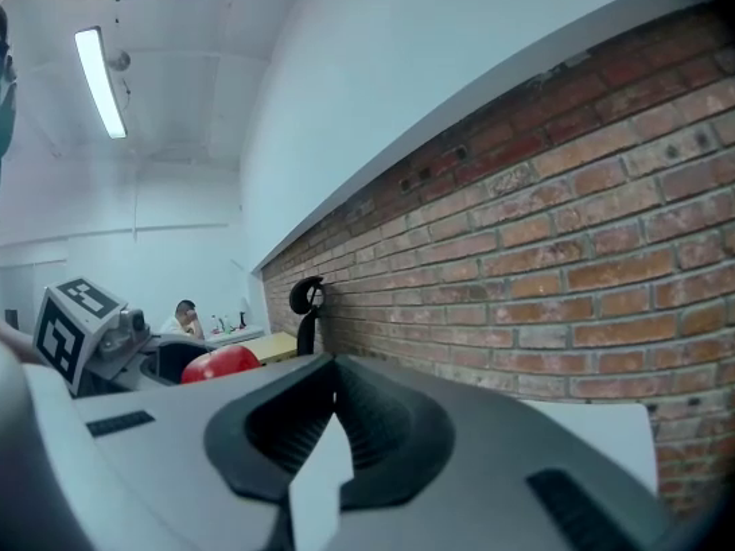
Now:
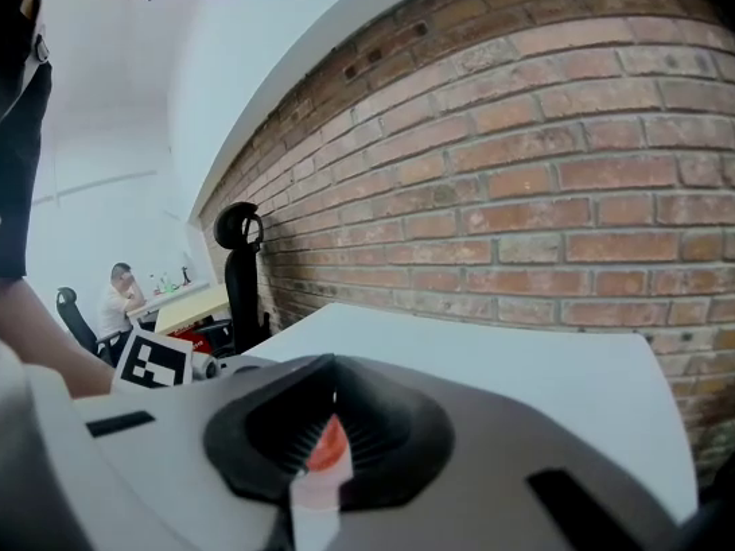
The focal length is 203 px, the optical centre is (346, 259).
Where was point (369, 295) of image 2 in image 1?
[414, 365]
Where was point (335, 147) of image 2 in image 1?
[392, 243]
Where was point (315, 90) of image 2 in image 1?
[377, 194]
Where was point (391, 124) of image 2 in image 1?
[437, 233]
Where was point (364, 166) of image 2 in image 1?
[415, 262]
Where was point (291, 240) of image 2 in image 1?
[349, 309]
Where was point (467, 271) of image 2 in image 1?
[494, 353]
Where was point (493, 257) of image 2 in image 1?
[514, 343]
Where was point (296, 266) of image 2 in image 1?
[352, 331]
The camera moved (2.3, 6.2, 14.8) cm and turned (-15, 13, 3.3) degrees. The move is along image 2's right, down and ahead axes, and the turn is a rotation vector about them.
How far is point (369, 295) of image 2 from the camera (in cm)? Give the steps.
Match in image 1: (414, 365)
Lens distortion: too large to triangulate
Depth ≈ 55.5 cm
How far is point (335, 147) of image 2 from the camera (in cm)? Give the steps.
Match in image 1: (392, 243)
Lens distortion: too large to triangulate
Depth ≈ 48.7 cm
